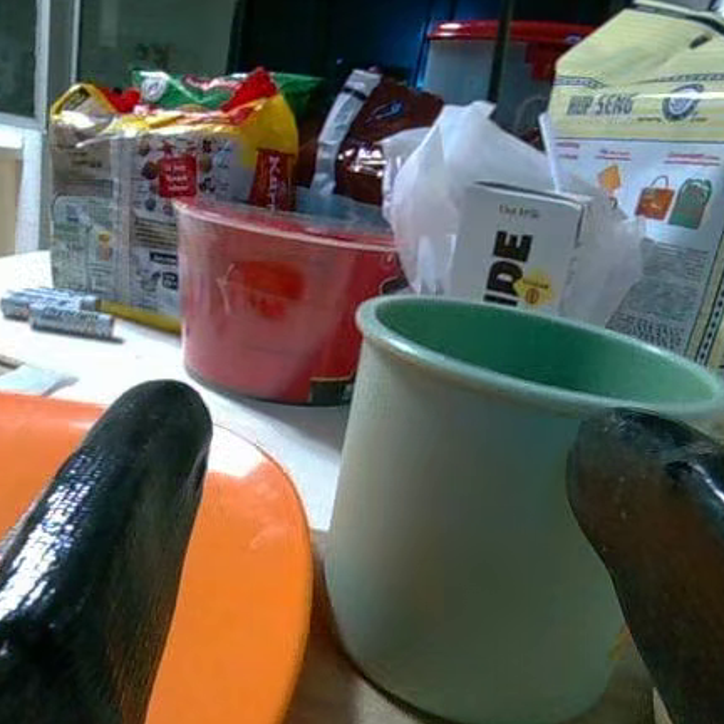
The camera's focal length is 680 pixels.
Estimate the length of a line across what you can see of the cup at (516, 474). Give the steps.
Real size ~ 11.0 cm
Edges: (458, 721), (554, 317)
Apparent size = sqrt((554 - 458)**2 + (721 - 317)**2) = 415 px
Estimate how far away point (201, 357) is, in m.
0.333
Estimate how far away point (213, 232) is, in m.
0.304
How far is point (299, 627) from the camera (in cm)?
14.7
